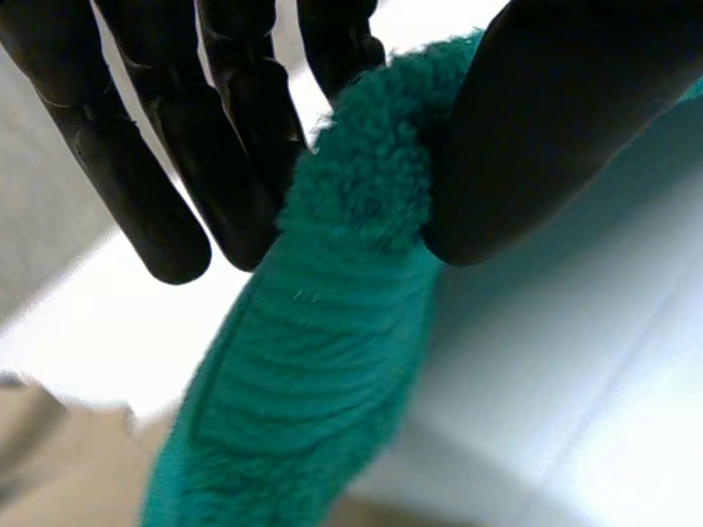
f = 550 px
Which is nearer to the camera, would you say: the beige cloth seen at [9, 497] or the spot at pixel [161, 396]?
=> beige cloth seen at [9, 497]
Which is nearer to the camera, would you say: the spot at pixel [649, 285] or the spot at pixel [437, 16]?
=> spot at pixel [649, 285]
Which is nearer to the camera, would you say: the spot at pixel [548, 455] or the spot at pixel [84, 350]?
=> spot at pixel [548, 455]
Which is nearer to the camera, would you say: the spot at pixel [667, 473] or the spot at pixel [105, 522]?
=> spot at pixel [667, 473]
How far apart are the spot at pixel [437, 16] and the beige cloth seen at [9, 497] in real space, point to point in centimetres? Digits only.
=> 59.8
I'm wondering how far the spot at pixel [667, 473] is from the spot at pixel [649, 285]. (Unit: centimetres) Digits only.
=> 7.9
